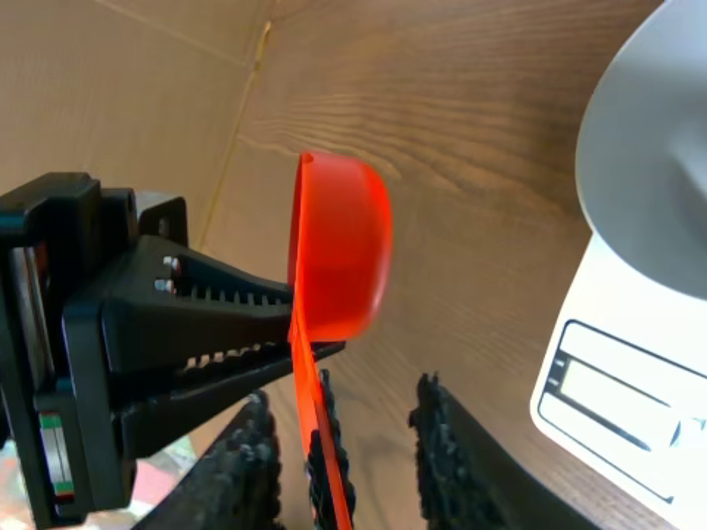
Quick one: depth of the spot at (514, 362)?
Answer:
28.8 centimetres
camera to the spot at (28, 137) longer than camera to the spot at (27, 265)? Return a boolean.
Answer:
True
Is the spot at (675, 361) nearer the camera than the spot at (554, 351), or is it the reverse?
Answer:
The spot at (675, 361)
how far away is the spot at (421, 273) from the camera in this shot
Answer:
37.0 centimetres
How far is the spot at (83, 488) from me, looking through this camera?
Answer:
13.3 centimetres
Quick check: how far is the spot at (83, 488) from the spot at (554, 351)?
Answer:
21.5 centimetres
